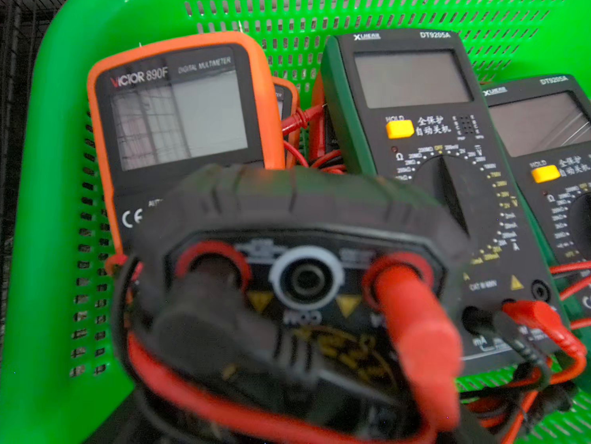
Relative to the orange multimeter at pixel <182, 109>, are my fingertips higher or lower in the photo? lower
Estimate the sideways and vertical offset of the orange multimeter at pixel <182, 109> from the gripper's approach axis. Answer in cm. 4.7 cm to the left, 7.1 cm up
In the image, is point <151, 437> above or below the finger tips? below
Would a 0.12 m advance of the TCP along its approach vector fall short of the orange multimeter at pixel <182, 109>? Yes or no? no
